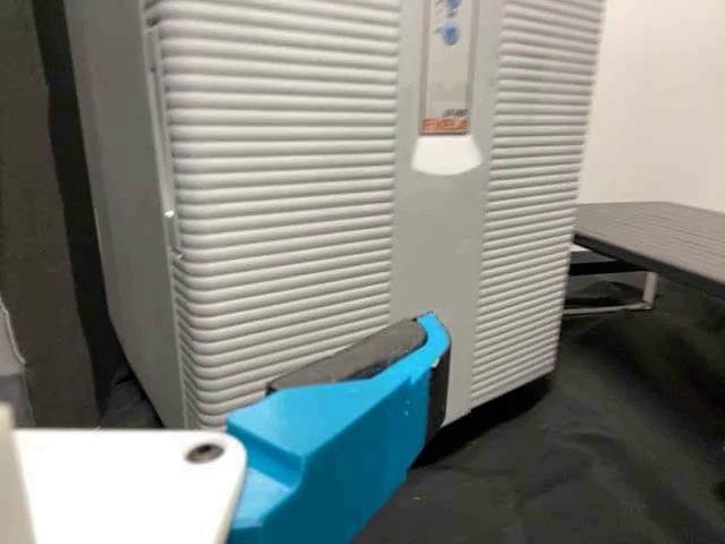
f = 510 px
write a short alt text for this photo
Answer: a robot gripper near a grey ribbed appliance on black fabric.
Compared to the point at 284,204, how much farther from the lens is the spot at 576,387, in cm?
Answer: 22.3 centimetres
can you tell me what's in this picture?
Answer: a blue and black gripper finger is in front of a big light grey machine with a ribbed front, which stands on black cloth with a dark slatted table off to the right.
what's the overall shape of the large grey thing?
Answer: boxy, like an upright rectangular block
